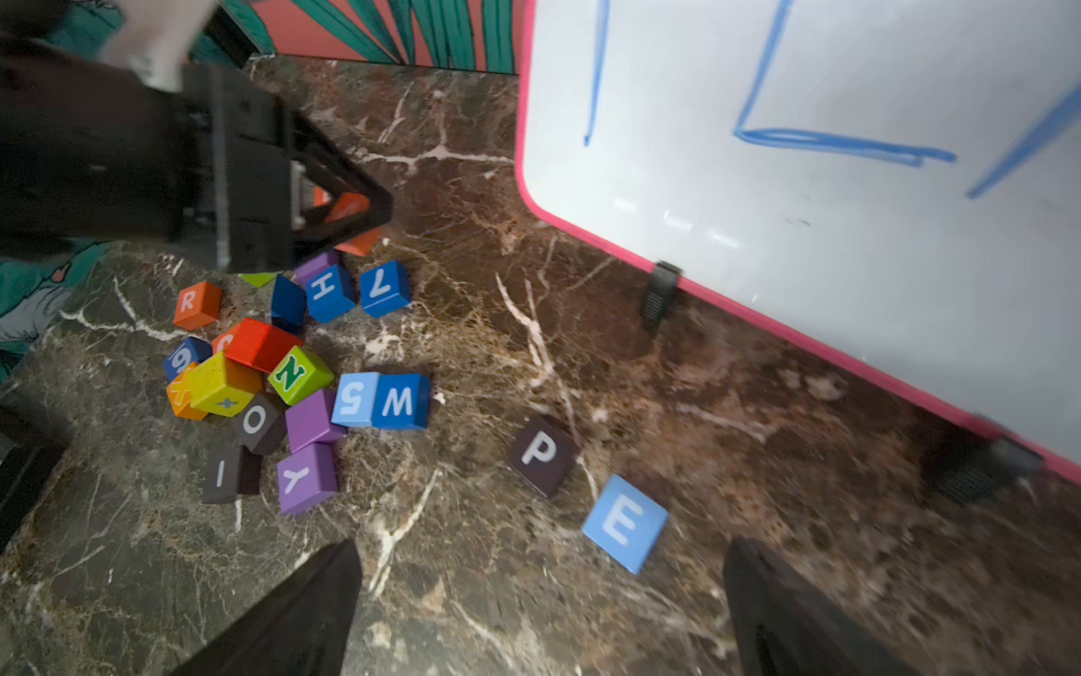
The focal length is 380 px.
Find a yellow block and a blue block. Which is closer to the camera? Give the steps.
Yellow block: pixel (227, 383), depth ≈ 25.6 cm
Blue block: pixel (625, 524), depth ≈ 17.6 cm
Comparison: 17.6 < 25.6
Closer to the camera: blue block
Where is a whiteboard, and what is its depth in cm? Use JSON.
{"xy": [835, 153], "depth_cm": 13.8}
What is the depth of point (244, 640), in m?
0.064
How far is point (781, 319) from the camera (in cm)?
17.5
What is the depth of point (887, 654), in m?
0.059
